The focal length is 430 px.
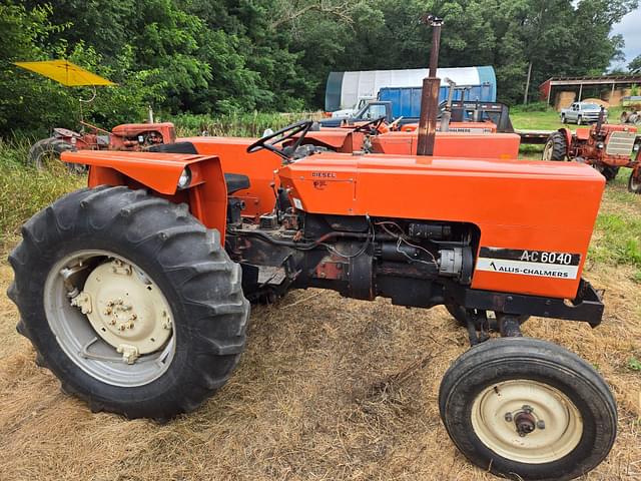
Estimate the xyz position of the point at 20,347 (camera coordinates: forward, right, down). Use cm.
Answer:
(259, -180, 64)

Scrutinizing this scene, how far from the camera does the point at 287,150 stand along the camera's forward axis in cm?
237

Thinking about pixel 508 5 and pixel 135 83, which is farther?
pixel 508 5

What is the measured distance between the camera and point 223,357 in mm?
1756

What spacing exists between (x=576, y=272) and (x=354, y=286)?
92 centimetres

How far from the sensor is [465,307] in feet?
6.39

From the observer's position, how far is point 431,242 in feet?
6.40

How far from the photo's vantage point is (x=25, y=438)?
1.90m

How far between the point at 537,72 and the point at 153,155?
4028 cm

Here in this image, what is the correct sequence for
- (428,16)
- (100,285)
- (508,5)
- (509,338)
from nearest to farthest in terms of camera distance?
(509,338), (100,285), (428,16), (508,5)

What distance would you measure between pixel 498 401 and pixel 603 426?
35 centimetres

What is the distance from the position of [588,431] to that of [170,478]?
159 cm

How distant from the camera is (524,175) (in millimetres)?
1686

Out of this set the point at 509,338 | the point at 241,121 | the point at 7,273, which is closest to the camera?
the point at 509,338

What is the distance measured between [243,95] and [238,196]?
1695 centimetres

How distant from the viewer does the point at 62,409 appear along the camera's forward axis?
2.05 m

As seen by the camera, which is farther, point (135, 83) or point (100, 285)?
point (135, 83)

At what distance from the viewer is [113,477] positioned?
1711mm

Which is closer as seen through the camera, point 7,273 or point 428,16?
point 428,16

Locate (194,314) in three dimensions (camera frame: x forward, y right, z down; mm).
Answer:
(1688, -491, 288)

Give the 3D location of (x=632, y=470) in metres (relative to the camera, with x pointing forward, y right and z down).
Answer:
(1.76, 1.27, 0.94)

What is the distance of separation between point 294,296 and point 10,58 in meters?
6.35

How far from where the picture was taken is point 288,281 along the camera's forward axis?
7.22 feet
